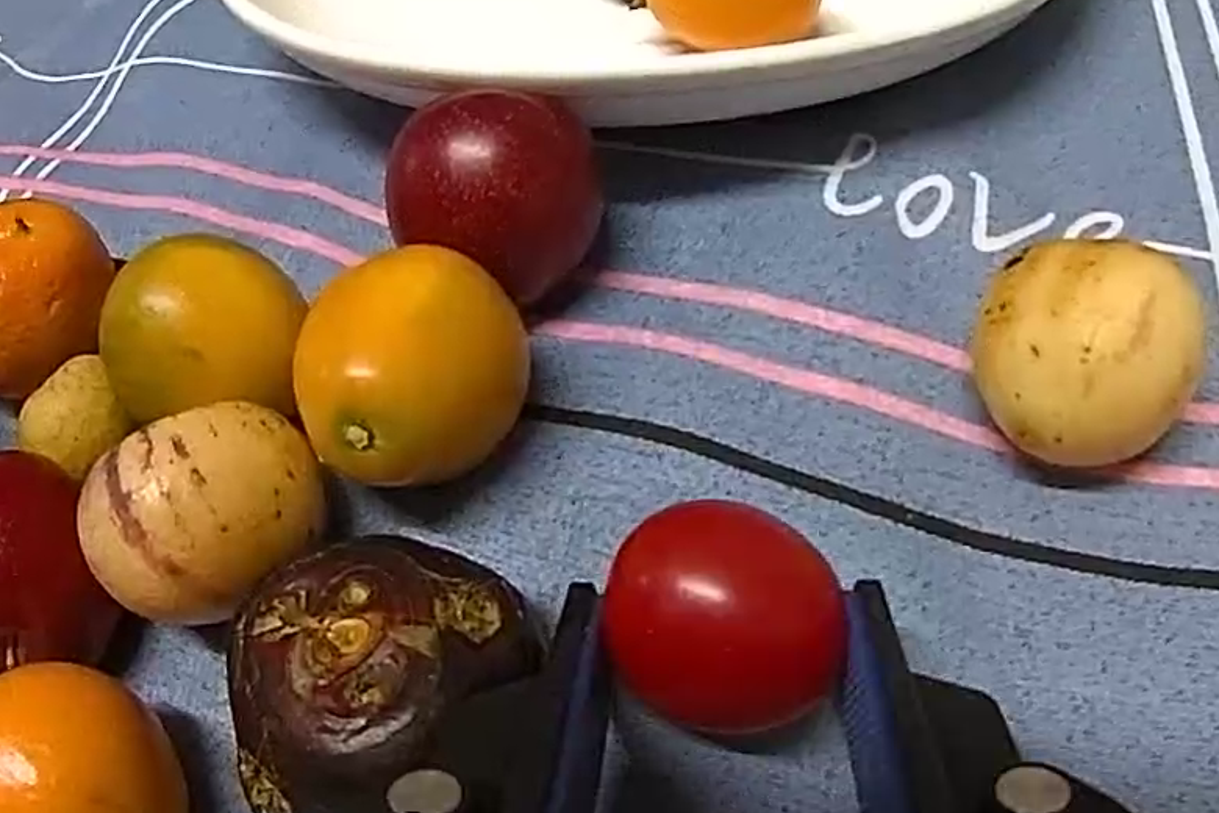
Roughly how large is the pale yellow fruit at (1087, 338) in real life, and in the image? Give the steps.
Physical size ≈ 3.6 cm
Endpoints: (1084, 236), (1093, 472)
Size in the image = √((1093 - 1084)² + (472 - 236)²) = 236 px
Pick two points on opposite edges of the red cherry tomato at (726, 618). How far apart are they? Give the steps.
Physical size ≈ 2.9 cm
Endpoints: (692, 734), (759, 508)
Size in the image = √((759 - 692)² + (734 - 508)²) = 236 px
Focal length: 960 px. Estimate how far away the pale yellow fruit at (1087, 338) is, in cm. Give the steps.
Depth = focal length · physical size / size in the image = 960 · 3.6 / 236 = 14.6 cm
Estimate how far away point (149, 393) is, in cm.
14.1
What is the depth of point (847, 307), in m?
0.174
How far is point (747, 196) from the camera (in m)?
0.192
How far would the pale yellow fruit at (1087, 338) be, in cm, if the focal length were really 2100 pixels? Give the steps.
Depth = focal length · physical size / size in the image = 2100 · 3.6 / 236 = 32.0 cm
